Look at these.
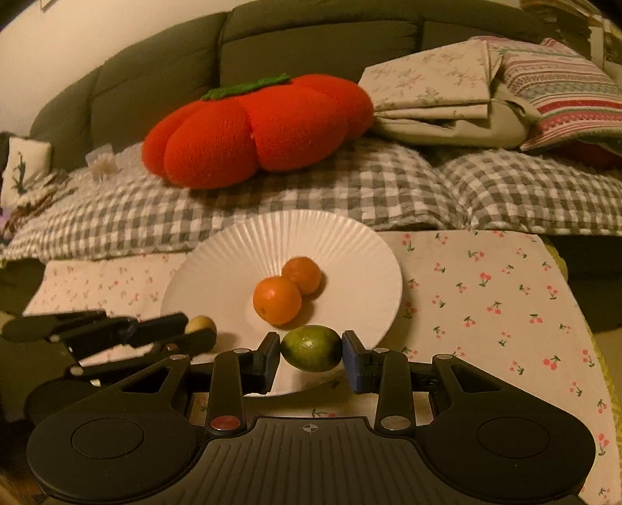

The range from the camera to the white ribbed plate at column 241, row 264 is 12 inches.
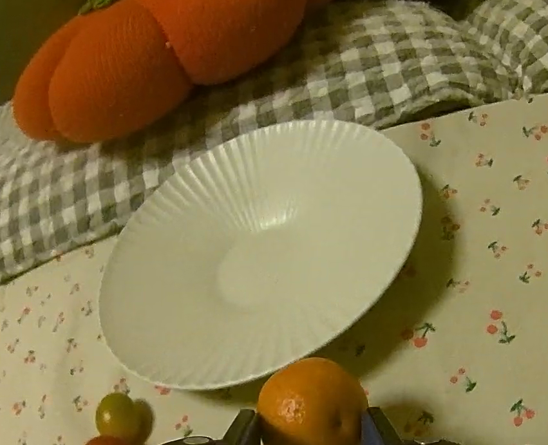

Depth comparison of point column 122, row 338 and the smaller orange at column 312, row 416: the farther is point column 122, row 338.
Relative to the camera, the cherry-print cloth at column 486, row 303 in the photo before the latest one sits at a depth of 9 inches.
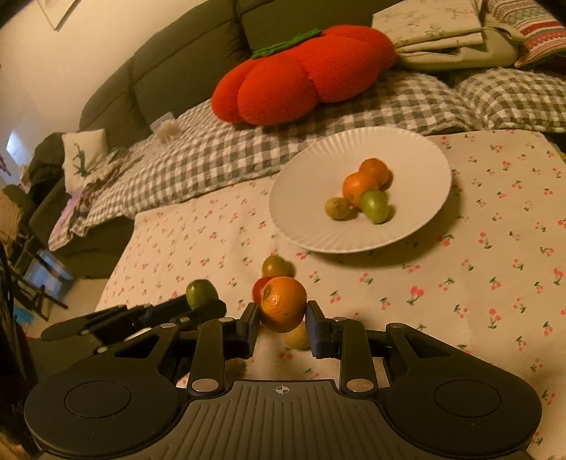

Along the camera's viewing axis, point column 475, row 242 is 8 inches out.
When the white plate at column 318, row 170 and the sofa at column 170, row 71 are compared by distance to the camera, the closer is the white plate.
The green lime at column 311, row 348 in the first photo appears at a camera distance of 5 inches.
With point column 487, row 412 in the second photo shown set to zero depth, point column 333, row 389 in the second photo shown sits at -2 inches.
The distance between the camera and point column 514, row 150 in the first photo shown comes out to 14 inches.
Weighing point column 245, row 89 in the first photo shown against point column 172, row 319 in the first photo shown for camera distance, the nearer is point column 172, row 319 in the first photo shown.
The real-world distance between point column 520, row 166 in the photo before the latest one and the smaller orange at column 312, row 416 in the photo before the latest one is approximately 9 inches.
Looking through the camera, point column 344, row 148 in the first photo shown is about 16 inches away.
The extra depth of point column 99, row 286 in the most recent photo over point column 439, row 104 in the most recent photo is 33 inches.
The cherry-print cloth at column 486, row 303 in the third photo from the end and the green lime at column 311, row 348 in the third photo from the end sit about 8 inches from each other.
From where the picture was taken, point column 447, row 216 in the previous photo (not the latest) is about 11 inches away.
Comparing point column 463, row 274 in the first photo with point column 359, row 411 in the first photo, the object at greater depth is point column 463, row 274 in the first photo.
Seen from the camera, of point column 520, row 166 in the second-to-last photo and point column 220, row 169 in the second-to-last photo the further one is point column 220, row 169 in the second-to-last photo.
